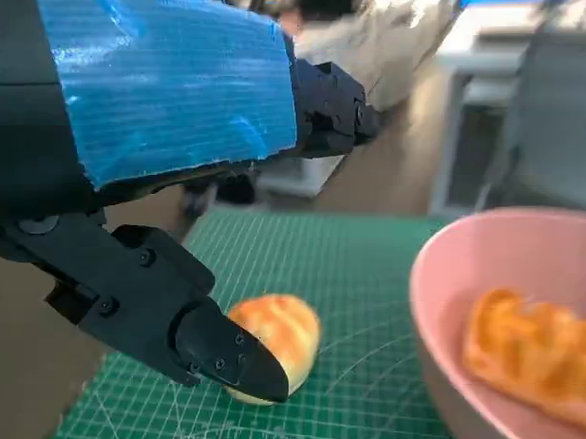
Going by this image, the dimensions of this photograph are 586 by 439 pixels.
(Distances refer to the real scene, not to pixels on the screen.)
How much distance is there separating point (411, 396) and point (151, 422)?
0.17m

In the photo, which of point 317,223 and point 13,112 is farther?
point 317,223

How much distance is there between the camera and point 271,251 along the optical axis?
395mm

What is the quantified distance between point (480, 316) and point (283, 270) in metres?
0.18

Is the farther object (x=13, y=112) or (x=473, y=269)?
(x=473, y=269)

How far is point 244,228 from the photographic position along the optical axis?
43.5cm

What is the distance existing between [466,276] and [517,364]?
65 mm

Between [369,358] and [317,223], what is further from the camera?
[317,223]

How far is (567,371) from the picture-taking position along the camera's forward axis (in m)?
0.20

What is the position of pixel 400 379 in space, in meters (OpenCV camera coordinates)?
(0.076, 0.113, 0.261)

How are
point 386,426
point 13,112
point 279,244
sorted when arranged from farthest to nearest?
point 279,244 > point 386,426 > point 13,112

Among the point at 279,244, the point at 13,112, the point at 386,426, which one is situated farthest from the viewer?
the point at 279,244

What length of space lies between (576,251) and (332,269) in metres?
0.20

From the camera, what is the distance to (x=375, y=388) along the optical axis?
25.6 centimetres

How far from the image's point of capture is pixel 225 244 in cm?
40.8

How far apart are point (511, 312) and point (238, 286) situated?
222 mm

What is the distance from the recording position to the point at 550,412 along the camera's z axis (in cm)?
21.4

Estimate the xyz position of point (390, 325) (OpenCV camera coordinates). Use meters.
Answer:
(0.080, 0.086, 0.303)

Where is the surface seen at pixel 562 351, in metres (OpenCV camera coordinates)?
(0.151, 0.074, 0.205)

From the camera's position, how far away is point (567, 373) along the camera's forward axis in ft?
0.67

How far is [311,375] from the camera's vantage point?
266 millimetres

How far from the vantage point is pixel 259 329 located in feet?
0.79

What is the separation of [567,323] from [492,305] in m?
0.04
